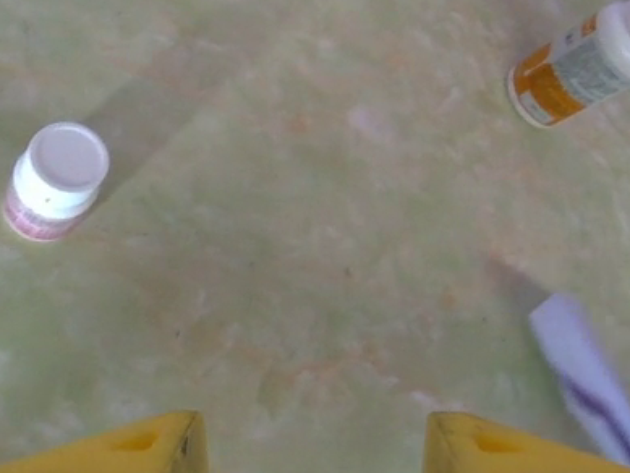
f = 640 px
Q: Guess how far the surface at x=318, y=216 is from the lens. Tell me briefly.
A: 31.6 cm from the camera.
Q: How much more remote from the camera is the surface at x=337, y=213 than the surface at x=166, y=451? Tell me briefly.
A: Around 24.5 cm deeper.
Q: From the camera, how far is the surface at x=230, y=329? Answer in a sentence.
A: It's roughly 27.4 cm from the lens.
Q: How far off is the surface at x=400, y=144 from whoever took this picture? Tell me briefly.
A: 36.1 cm.
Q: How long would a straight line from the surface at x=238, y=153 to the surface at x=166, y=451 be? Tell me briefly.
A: Estimated: 23.4 cm.
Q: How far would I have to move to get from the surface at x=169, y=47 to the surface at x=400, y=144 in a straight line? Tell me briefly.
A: Best guess: 14.0 cm.
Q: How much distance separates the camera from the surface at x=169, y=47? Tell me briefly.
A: Looks like 29.7 cm.
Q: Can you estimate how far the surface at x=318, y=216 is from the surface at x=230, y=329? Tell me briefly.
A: Estimated: 7.5 cm.
